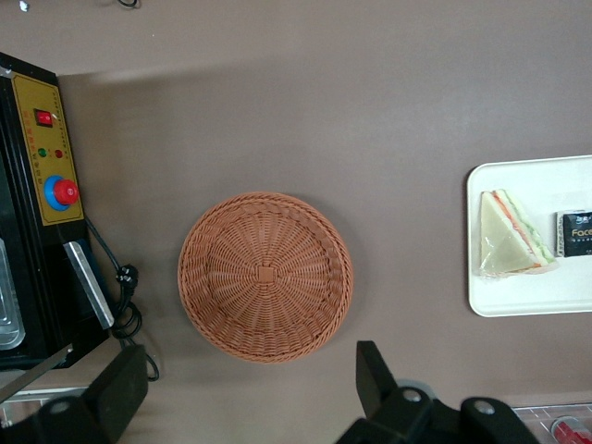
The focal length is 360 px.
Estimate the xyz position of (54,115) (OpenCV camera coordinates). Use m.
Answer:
(-0.398, -0.182, 0.580)

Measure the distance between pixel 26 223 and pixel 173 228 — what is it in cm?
21.4

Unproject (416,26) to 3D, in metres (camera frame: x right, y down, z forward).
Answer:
(0.190, -0.323, 0.573)

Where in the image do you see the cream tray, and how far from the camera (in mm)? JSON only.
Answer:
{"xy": [518, 306], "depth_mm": 626}

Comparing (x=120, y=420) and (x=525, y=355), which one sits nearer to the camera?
(x=120, y=420)

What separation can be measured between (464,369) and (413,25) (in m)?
0.601

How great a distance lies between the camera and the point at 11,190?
0.490 metres

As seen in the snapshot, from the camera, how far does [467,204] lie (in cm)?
60.6

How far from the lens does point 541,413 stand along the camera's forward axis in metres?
0.650

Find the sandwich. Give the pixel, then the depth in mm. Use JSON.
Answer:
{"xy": [513, 236], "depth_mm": 567}

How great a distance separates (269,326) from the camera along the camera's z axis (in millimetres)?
650

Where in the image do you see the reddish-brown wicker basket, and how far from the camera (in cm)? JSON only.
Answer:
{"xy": [265, 276], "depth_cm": 63.8}

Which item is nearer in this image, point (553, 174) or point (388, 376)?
point (388, 376)

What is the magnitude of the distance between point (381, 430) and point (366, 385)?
4.9 centimetres

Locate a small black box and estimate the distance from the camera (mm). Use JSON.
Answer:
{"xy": [575, 236], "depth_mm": 575}

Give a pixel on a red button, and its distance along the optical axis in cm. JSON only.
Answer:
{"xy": [67, 192], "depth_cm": 57.3}

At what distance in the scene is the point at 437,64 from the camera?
579 mm

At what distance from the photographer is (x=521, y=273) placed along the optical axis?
1.851 ft

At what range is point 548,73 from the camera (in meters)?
0.570

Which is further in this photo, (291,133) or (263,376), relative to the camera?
(263,376)

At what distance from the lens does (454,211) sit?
0.611 m

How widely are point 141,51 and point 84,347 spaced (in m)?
0.508
